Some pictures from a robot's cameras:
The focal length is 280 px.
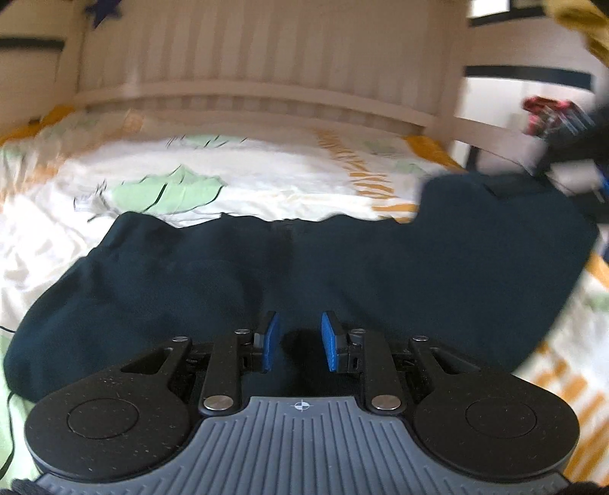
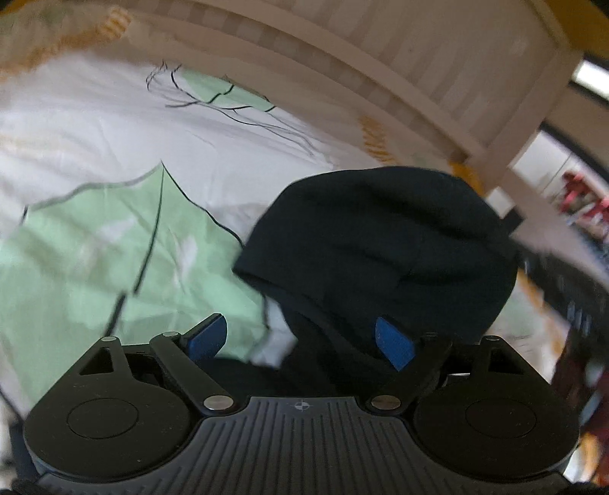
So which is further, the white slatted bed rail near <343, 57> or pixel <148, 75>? the white slatted bed rail near <343, 57>
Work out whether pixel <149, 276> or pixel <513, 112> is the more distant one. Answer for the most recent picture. pixel <513, 112>
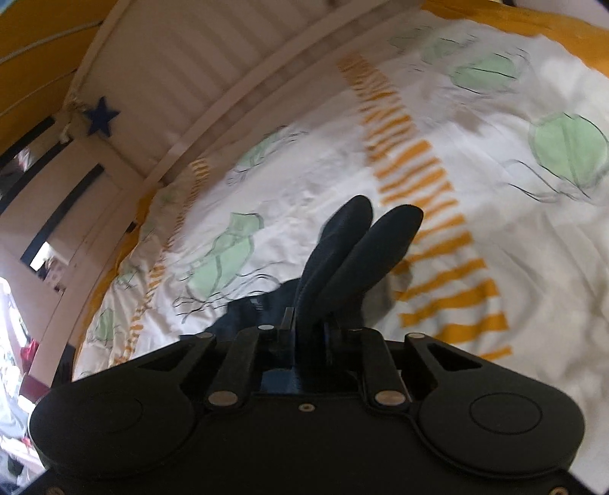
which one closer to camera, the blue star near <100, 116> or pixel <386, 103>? pixel <386, 103>
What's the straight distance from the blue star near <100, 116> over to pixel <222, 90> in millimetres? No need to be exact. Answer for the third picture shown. 756 mm
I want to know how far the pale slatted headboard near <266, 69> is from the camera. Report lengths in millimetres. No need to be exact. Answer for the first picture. 1050 mm
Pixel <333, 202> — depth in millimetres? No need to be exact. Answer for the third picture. 454 mm
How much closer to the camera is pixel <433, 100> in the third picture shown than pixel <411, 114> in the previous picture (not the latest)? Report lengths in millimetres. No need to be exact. 462 mm
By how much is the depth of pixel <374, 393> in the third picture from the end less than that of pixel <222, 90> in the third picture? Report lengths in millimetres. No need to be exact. 1039 mm
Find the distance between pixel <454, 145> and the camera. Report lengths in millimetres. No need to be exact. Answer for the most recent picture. 316 mm
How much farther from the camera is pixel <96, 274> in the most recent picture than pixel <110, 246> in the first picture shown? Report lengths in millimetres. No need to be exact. 845 mm
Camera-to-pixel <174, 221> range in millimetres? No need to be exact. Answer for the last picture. 1090 mm
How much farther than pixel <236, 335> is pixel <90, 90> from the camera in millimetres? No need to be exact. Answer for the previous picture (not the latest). 98 mm
